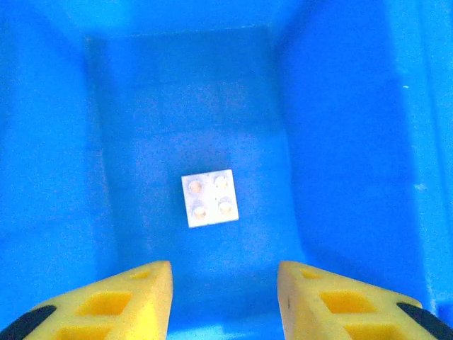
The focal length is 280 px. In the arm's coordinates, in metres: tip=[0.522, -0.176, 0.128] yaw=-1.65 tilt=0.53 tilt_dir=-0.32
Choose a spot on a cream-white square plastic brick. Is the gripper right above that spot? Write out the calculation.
Cream-white square plastic brick: pixel (209, 198)
Going straight down, the gripper lands at: (203, 231)
Offset right in the image: about 0.001 m
Offset up in the image: about 0.022 m
Image right, in the arm's axes = (cos(yaw), sin(yaw)) = (cos(-1.65), sin(-1.65)) = (-0.079, -0.997)
Image up, in the arm's axes = (-sin(yaw), cos(yaw)) = (0.997, -0.079)
Move = offset right * image right + offset up * image up = 0.001 * (-0.079, -0.997) + 0.022 * (0.997, -0.079) = (0.022, -0.003) m
New position = tip + move = (0.522, -0.176) + (0.022, -0.003) = (0.544, -0.179) m
Distance to move = sqrt(0.022^2 + (-0.003)^2) = 0.022 m
Lined up (within 0.02 m)? 0.022 >= 0.02, so no
